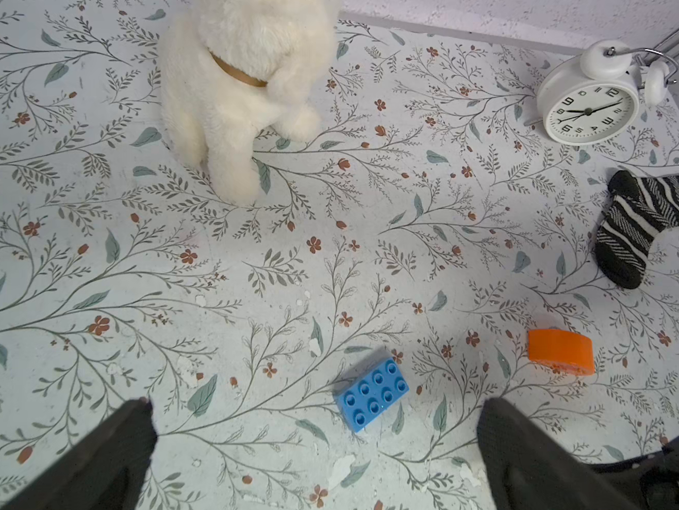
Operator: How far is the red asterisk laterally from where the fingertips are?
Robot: Right 24.6cm.
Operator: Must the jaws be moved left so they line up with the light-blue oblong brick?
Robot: No.
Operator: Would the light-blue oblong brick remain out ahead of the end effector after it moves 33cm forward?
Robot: No.
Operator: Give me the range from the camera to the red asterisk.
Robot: 36.2cm.
